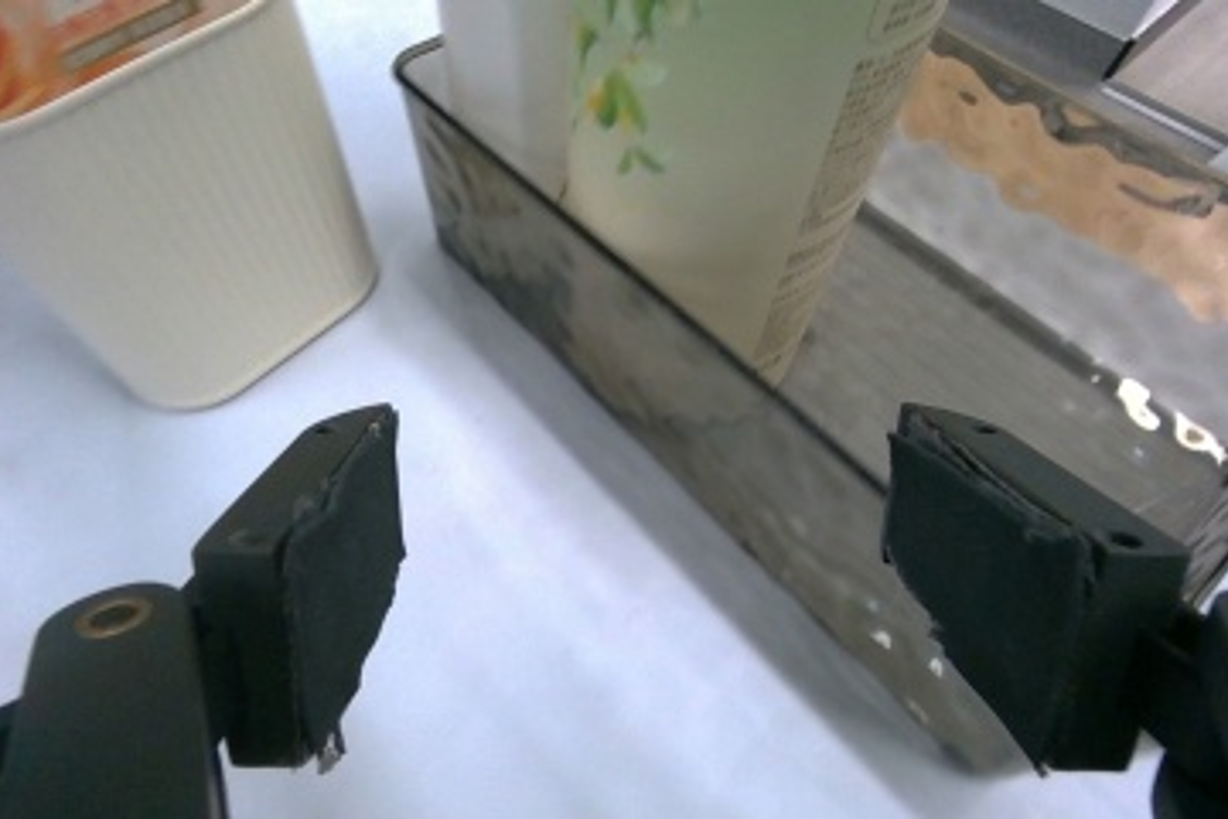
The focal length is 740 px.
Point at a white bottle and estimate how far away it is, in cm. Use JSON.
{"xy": [738, 93], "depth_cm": 14.0}
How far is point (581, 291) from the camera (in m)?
0.211
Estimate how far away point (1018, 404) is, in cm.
25.3
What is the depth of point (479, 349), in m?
0.265
